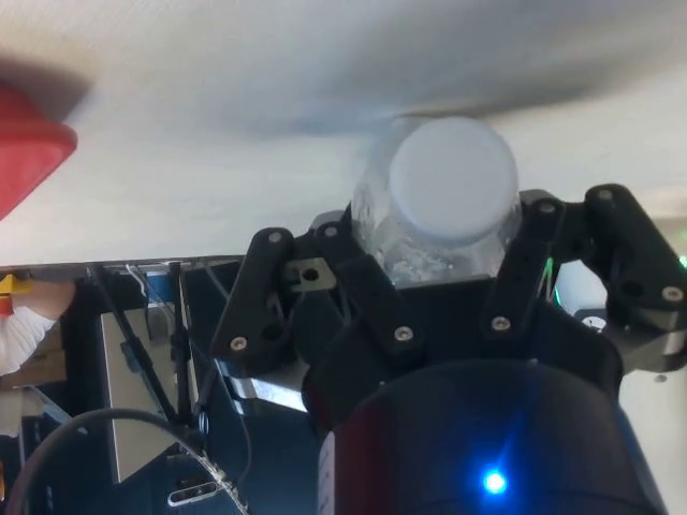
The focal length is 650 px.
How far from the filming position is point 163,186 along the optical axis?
1.063 ft

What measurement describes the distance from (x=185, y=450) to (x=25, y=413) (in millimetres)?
2634

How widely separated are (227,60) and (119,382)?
1353 millimetres

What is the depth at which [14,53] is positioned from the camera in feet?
0.494

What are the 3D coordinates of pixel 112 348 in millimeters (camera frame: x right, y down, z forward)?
(-502, 170, 1415)

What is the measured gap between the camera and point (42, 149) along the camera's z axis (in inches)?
7.18

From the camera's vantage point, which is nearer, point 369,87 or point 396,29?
point 396,29

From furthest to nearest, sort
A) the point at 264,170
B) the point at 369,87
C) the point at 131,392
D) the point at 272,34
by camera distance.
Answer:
the point at 131,392
the point at 264,170
the point at 369,87
the point at 272,34

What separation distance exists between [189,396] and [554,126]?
105.5 centimetres

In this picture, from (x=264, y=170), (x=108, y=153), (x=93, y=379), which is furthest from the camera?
(x=93, y=379)

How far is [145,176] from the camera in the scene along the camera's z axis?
0.983 feet

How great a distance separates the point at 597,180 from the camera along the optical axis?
0.460 metres

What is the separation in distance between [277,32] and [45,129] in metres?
0.061

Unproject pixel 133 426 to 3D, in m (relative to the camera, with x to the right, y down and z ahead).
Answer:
(-0.466, 0.346, 1.447)

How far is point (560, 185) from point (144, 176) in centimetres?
29.8

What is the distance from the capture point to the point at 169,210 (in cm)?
41.0

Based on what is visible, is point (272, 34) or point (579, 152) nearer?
point (272, 34)

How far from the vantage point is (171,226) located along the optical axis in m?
0.490

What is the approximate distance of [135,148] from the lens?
0.247 m

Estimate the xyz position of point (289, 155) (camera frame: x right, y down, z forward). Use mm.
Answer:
(-24, -50, 283)

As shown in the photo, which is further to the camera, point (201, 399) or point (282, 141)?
point (201, 399)

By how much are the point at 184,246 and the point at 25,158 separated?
0.437 m

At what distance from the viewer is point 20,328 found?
1.885 m
